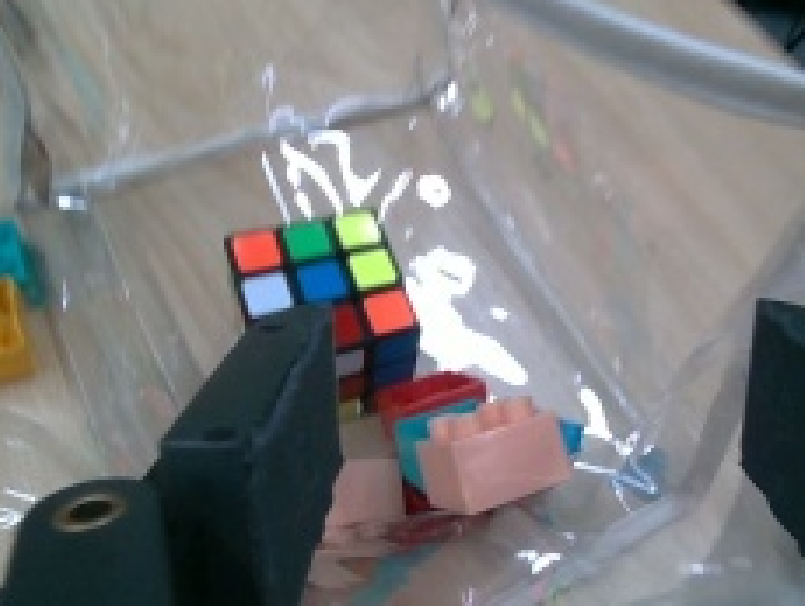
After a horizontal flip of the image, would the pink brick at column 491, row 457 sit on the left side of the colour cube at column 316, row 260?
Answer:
yes
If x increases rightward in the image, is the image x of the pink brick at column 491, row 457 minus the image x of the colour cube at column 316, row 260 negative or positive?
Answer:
positive
